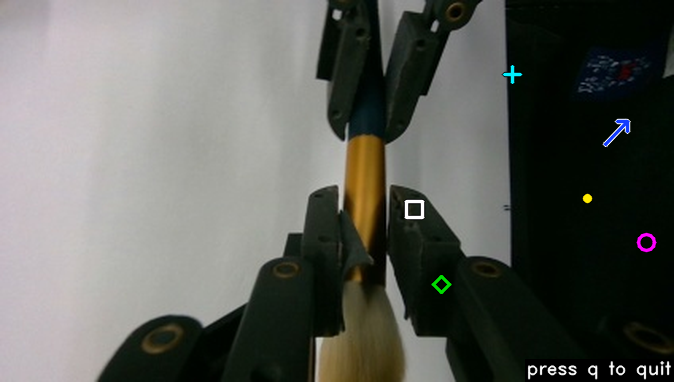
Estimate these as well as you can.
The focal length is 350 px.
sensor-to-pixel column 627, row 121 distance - 18.6 cm
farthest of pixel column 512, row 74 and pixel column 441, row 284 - Pixel column 512, row 74
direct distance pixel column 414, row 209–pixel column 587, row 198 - 17.0 cm
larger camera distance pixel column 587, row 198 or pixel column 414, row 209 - Pixel column 587, row 198
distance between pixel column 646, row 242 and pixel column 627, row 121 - 6.5 cm
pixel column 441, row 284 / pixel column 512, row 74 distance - 16.7 cm
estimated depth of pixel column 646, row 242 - 18.1 cm
